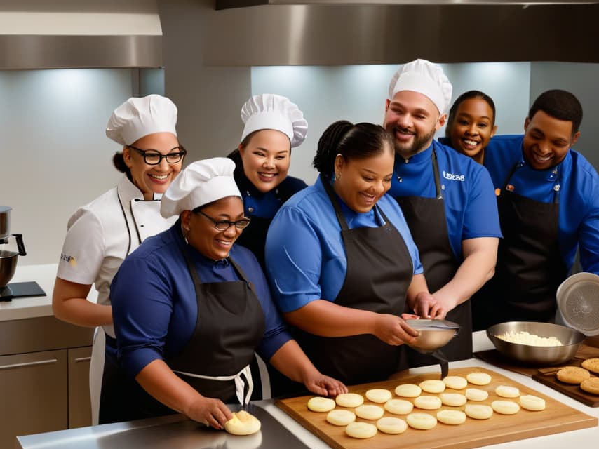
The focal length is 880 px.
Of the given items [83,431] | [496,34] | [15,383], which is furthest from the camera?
[496,34]

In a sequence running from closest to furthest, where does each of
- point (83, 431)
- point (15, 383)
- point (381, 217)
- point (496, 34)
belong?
point (83, 431)
point (381, 217)
point (15, 383)
point (496, 34)

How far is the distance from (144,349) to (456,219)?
43.3 inches

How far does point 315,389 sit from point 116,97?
2100 millimetres

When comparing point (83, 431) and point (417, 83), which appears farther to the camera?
point (417, 83)

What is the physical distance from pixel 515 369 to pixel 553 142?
83 centimetres

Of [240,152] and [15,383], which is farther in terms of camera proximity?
[15,383]

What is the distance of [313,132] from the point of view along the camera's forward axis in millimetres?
4051

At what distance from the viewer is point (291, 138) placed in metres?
2.67

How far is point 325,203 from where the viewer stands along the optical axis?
7.29ft

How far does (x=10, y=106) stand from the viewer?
361 centimetres

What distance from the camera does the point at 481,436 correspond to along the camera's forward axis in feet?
5.97

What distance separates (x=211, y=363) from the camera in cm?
203

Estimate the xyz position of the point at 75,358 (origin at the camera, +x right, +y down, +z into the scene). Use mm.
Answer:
(-827, 493, 3258)

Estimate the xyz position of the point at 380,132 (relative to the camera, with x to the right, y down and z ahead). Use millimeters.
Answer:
(199, -226, 2149)

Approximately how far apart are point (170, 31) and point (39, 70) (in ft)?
2.05

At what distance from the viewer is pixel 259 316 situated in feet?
6.75

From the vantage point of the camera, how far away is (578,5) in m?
4.10

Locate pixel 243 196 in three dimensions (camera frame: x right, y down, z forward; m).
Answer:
(-0.16, -0.08, 2.58)

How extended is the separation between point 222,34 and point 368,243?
152cm

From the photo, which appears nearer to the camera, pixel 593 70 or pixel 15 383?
pixel 15 383

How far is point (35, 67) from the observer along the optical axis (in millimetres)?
3212

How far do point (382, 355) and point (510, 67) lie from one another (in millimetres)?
2614
